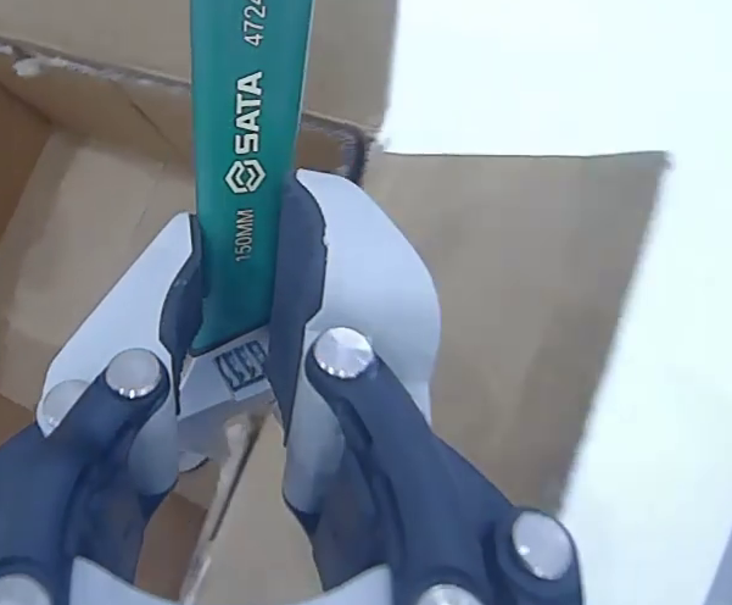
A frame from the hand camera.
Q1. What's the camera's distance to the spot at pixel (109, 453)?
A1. about 77 millimetres

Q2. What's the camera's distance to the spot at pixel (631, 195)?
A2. about 180 millimetres

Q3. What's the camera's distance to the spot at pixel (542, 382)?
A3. about 182 millimetres

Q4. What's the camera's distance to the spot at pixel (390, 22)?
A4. about 206 millimetres

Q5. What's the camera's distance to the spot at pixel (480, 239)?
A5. about 213 millimetres

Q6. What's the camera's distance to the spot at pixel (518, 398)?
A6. about 187 millimetres

